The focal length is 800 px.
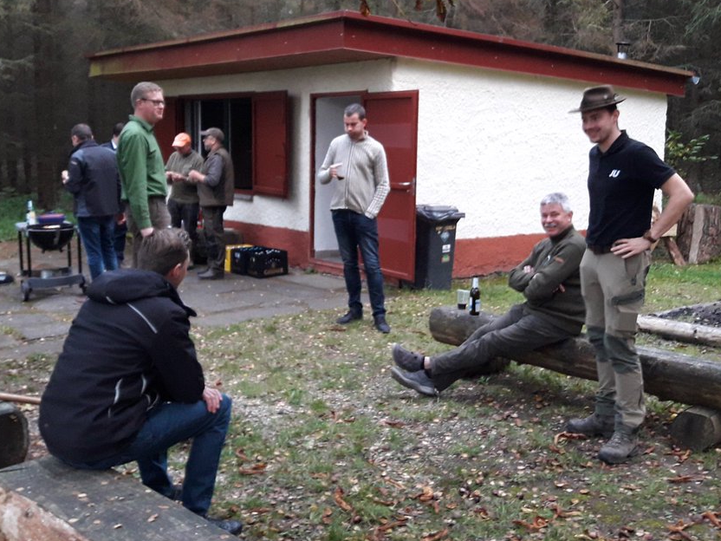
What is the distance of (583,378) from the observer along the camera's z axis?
506 centimetres

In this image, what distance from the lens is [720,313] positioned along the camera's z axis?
754 cm

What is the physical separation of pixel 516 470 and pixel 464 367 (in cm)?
102

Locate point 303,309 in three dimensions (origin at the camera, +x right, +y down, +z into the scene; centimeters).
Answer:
(-58, 40, 825)

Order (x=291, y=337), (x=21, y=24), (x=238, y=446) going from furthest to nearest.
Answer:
1. (x=21, y=24)
2. (x=291, y=337)
3. (x=238, y=446)

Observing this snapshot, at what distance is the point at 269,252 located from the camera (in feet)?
33.7

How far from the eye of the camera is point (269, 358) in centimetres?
648

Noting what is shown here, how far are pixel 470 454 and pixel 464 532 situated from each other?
88 centimetres

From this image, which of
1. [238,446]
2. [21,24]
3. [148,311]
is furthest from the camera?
[21,24]

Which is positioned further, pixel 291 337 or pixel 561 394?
pixel 291 337

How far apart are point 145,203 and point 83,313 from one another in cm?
339

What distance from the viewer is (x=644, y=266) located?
4.19m

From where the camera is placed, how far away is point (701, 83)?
64.2 ft

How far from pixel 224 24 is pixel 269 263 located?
928 cm

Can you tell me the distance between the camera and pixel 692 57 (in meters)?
19.7

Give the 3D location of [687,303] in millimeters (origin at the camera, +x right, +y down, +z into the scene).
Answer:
(3452, 350, 8419)

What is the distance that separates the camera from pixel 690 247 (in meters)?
12.1

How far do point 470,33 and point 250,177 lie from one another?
3.97 m

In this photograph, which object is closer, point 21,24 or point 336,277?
point 336,277

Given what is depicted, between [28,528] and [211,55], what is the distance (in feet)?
27.6

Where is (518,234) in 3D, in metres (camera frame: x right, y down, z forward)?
(2.12, -0.48, 10.67)

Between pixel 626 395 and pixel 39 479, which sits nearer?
pixel 39 479

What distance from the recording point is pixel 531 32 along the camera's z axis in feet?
61.9
